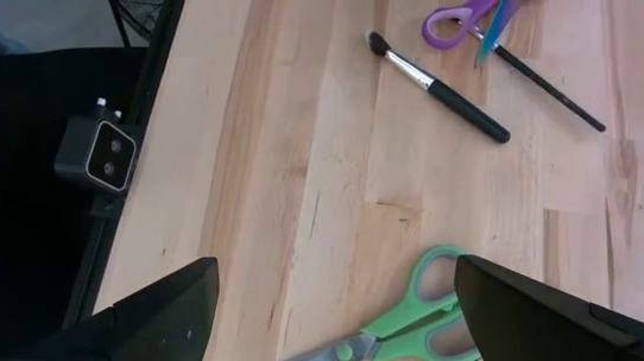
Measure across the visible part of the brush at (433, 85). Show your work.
Actual size ≈ 14.1 cm
Endpoints: (366, 35), (508, 141)
Size in pixels = √((508 - 366)² + (141 - 35)²) = 177 px
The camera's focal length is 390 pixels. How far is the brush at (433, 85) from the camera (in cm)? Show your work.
Depth = focal length · actual size / size in pixels = 390 · 14.1 / 177 = 31.1 cm
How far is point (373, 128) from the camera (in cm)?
30.7
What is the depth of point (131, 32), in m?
1.256
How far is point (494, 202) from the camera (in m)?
0.285
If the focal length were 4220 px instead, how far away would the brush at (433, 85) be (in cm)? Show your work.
Depth = focal length · actual size / size in pixels = 4220 · 14.1 / 177 = 336.2 cm
